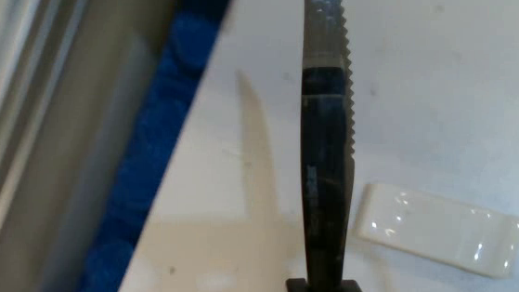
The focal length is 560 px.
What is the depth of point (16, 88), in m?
0.40
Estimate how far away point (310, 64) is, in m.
0.17
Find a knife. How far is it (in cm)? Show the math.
Position in the image: (326, 102)
Edges: (301, 145), (352, 145)
Size in the image = 352 - 301 = 51 px
Actual size ≈ 1.5 cm
Depth = focal length × actual size / size in the image = 560 × 1.5 / 51 = 16.5 cm
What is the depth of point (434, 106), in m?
0.30
